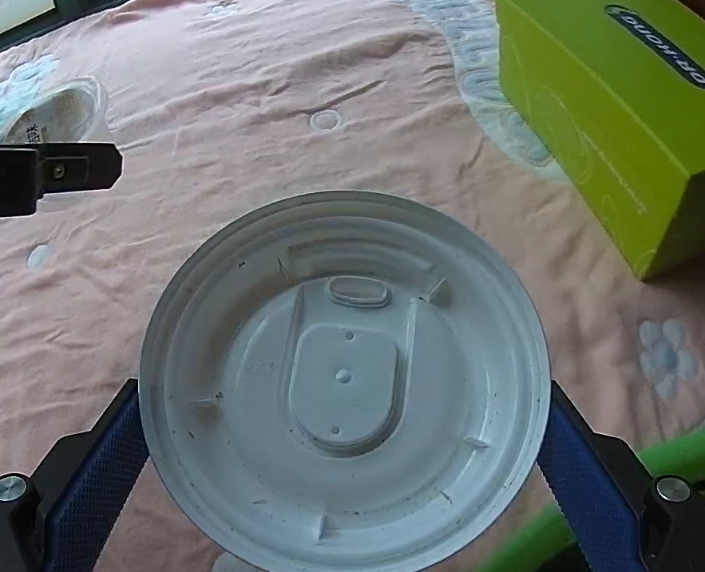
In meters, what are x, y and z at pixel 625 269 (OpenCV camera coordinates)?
(0.159, -0.007, 0.256)

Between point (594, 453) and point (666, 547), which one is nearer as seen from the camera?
point (666, 547)

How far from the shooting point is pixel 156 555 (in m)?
0.187

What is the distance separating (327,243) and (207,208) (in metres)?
0.204

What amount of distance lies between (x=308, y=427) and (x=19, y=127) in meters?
0.199

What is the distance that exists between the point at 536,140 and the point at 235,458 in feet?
1.003

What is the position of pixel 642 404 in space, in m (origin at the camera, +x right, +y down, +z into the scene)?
(0.143, 0.061, 0.209)

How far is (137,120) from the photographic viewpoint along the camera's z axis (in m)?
0.375

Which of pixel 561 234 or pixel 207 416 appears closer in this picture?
pixel 207 416

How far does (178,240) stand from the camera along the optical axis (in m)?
0.293

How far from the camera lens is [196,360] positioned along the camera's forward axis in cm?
11.6

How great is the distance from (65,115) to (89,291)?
123 millimetres

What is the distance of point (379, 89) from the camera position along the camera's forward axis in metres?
0.369

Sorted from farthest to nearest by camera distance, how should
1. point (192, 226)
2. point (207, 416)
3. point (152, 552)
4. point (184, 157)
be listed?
point (184, 157), point (192, 226), point (152, 552), point (207, 416)

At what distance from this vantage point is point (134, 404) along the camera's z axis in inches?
4.00

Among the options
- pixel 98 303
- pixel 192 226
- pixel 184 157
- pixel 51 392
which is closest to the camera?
pixel 51 392

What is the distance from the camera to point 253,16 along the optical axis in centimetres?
47.3

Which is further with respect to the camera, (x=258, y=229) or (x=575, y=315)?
(x=575, y=315)

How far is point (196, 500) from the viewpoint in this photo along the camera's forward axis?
9.6 centimetres

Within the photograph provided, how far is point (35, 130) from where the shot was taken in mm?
189

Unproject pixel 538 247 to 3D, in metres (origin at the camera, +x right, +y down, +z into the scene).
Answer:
(0.107, -0.021, 0.269)

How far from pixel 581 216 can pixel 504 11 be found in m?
0.155
